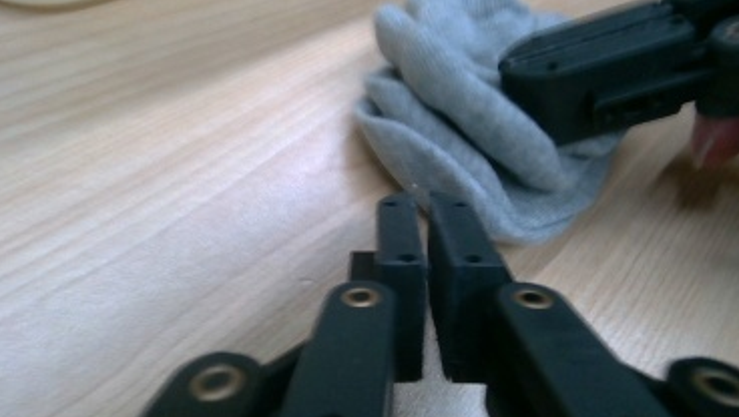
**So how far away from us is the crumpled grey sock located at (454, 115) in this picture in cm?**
10.2 cm

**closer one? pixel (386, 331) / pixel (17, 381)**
Pixel (386, 331)

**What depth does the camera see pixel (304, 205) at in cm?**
11.4 cm

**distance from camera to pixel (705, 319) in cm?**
12.6 cm

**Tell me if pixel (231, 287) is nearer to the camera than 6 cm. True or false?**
False

